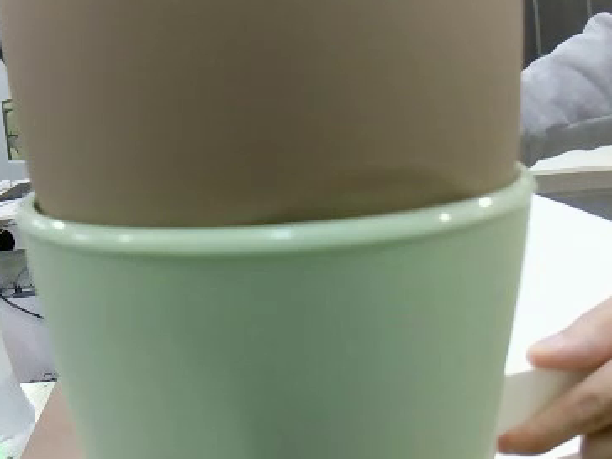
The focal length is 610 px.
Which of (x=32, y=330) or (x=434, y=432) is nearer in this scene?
(x=434, y=432)

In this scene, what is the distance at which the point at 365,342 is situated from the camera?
0.063 metres

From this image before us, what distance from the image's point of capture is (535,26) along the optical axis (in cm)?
640.2

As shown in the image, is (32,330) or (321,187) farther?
(32,330)

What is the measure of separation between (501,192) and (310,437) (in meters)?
0.037

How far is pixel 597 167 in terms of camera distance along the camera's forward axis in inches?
71.37

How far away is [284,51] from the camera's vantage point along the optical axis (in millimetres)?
57

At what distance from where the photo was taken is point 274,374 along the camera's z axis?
0.063m

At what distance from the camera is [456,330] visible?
0.224 feet

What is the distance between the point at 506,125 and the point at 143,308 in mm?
48

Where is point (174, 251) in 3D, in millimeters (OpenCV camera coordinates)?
(-13, 2, 59)

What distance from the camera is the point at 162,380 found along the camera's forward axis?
0.065m

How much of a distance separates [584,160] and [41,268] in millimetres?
2108

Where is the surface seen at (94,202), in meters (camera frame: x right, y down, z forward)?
(-0.024, -0.003, 0.065)

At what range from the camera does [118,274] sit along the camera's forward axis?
0.062 m

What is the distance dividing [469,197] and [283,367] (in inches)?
1.12

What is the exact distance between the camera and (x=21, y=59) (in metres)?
0.064

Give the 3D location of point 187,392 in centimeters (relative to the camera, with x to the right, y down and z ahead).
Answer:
(-1.3, 1.8, 6.5)

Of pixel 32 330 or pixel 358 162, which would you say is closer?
pixel 358 162

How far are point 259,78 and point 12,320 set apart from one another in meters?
2.614
